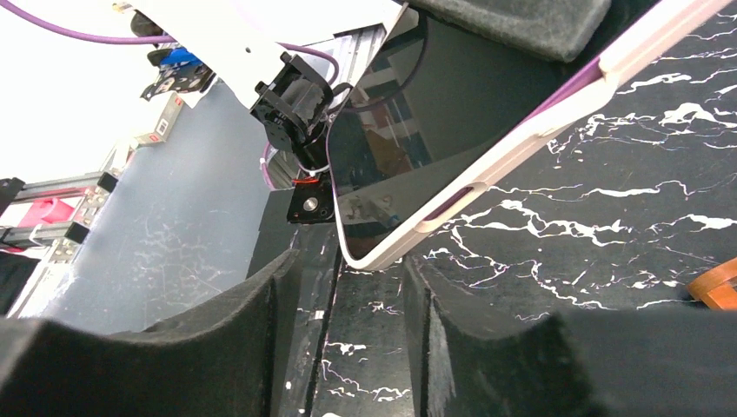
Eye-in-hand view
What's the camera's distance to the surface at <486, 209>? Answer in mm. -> 397 mm
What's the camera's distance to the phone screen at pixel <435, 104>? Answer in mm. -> 113 mm
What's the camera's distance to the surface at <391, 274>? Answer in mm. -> 398 mm
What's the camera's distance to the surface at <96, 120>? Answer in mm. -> 850 mm
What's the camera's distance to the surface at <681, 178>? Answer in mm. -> 343 mm
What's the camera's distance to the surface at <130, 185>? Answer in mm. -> 684 mm
